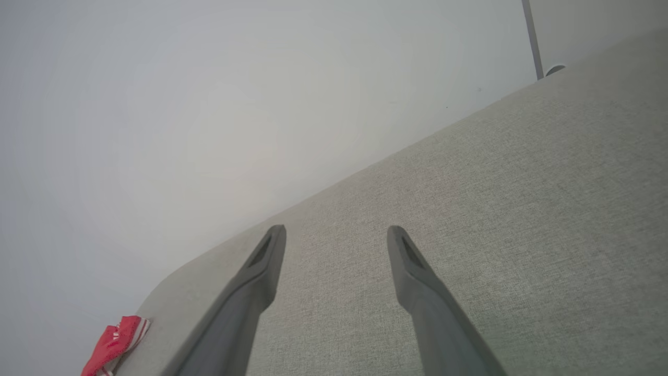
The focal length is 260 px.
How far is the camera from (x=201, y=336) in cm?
6.1

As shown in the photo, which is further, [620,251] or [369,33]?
[369,33]

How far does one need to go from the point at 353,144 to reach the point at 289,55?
214 millimetres

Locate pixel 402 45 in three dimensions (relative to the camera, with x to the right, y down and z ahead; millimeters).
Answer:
(124, -250, 452)

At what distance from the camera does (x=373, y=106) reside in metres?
0.512

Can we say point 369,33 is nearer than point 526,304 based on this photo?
No

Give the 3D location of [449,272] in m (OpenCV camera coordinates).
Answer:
(0.089, 0.066, 0.197)

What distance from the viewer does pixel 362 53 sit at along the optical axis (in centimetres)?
46.1

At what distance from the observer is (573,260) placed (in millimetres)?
157

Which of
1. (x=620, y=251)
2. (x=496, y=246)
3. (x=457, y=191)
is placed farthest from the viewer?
(x=457, y=191)

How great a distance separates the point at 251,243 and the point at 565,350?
40.3cm

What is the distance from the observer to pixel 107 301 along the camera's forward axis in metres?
0.913

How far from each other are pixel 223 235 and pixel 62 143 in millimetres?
429

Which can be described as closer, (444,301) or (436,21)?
(444,301)

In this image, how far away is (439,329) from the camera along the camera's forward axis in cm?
6.4

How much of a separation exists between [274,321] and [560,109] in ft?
1.212

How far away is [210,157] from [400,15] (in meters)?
0.478

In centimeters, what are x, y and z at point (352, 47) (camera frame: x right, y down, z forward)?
(3.5, -24.8, 45.7)

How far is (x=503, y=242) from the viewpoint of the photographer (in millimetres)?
190

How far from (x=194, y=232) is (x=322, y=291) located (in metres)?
0.595

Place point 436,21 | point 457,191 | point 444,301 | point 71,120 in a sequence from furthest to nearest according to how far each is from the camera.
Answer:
point 71,120, point 436,21, point 457,191, point 444,301

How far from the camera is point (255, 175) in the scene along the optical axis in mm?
609

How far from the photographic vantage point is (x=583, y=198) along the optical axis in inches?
7.09
